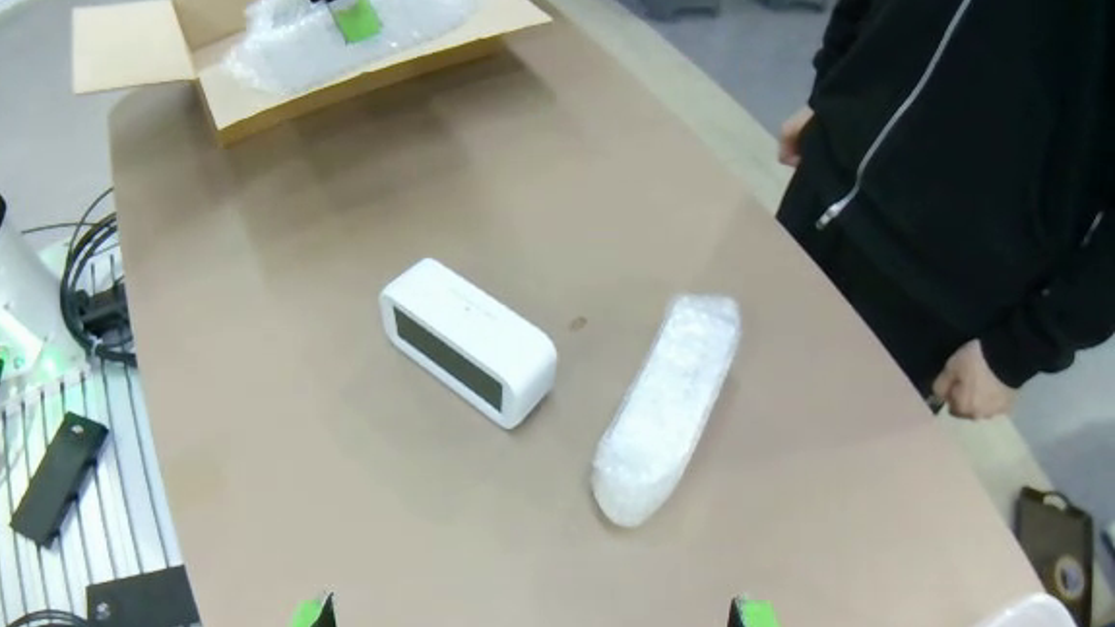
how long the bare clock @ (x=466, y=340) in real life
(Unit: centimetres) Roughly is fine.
About 14 cm, I think.

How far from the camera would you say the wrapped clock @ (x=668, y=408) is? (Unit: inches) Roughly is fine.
It's about 17 in away.

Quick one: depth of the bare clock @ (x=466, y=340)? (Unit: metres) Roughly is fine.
0.48 m from the camera.

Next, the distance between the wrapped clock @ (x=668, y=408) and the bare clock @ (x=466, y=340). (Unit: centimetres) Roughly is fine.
Estimated: 14 cm.

